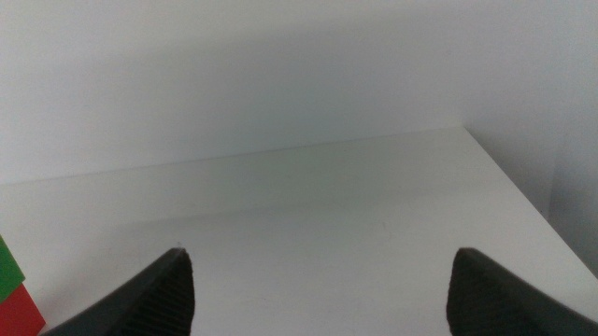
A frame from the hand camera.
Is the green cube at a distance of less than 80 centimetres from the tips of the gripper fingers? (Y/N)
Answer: Y
